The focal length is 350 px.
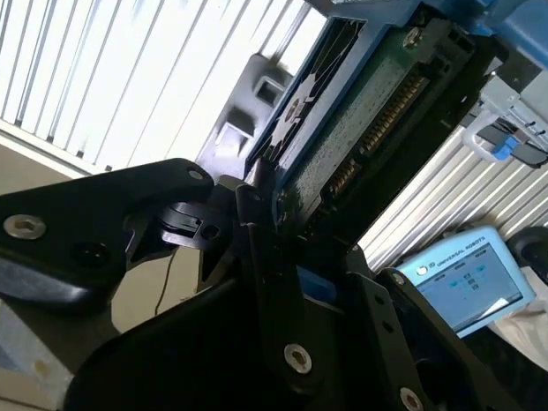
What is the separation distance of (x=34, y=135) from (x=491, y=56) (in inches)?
20.98

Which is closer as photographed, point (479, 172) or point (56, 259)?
point (56, 259)

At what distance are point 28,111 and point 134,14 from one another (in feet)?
0.628

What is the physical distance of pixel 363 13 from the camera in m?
0.126

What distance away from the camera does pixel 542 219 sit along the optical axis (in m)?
0.550

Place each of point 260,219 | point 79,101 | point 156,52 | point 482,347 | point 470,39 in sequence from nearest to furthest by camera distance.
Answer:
point 470,39 < point 260,219 < point 156,52 < point 79,101 < point 482,347

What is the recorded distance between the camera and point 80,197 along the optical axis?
77mm

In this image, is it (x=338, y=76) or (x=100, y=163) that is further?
(x=100, y=163)

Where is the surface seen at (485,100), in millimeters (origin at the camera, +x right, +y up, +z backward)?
(179, 88, -291)

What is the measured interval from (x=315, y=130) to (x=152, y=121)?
15.25 inches

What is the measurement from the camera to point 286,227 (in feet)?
0.370

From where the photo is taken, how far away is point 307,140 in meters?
0.121

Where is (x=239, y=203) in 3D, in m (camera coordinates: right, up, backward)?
(-0.011, 0.001, -0.107)

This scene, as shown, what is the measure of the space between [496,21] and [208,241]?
0.090m

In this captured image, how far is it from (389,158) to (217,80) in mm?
379

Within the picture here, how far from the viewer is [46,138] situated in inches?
18.29

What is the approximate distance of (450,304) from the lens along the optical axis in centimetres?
59.0

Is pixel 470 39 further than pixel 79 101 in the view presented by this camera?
No

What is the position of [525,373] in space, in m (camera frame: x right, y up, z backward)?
(0.647, -0.432, -0.877)

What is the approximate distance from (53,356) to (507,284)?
68.2 cm

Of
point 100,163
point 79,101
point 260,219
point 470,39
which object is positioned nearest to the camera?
point 470,39

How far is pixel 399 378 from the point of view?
7.0 centimetres

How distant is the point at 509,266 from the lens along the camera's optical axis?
0.554 metres
